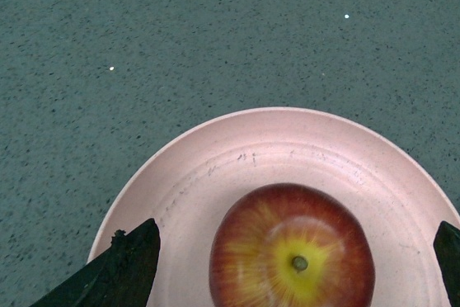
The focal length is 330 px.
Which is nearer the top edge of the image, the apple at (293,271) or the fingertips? the fingertips
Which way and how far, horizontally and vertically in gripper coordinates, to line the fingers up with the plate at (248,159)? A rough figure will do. 2 centimetres left / 4 centimetres down
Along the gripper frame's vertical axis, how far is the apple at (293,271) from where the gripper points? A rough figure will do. 3 centimetres down
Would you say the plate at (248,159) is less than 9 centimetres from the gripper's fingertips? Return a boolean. false
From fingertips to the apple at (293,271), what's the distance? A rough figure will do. about 4 centimetres
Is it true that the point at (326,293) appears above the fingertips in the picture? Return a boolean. false
